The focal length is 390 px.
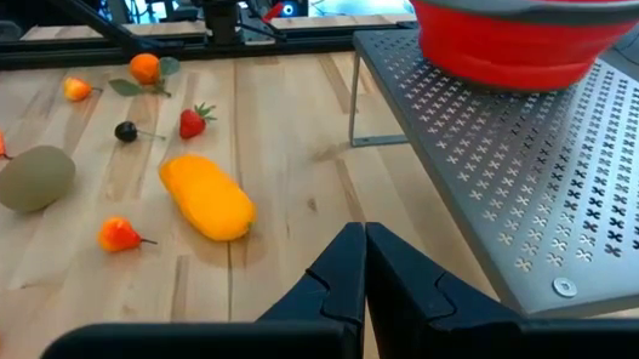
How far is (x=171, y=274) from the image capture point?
1.104 ft

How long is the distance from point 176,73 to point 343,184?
0.357m

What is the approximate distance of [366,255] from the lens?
88 millimetres

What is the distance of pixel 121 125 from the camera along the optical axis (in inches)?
18.54

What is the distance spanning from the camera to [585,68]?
0.921ft

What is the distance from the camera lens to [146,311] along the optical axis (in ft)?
1.017

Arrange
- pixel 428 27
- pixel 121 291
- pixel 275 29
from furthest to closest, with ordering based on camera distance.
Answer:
1. pixel 275 29
2. pixel 121 291
3. pixel 428 27

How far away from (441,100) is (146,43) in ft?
1.728

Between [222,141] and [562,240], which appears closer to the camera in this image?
[562,240]

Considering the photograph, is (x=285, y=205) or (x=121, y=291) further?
(x=285, y=205)

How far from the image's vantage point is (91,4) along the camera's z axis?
5.148 feet

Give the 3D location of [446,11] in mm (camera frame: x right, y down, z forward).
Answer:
(85, -112, 259)

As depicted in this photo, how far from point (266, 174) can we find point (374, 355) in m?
0.226

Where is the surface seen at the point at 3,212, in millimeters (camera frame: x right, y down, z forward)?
(-306, 32, 389)

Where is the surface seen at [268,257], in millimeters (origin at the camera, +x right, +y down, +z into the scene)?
(-44, 69, 351)

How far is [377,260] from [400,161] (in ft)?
1.250

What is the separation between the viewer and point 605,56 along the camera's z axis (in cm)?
281.5

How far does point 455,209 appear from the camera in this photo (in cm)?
21.2

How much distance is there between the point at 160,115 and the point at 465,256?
41.1 centimetres

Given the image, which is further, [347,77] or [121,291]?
[347,77]

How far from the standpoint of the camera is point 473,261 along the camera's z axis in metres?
0.348

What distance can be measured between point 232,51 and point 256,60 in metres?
0.042

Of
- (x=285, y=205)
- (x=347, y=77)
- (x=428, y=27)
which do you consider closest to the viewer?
(x=428, y=27)
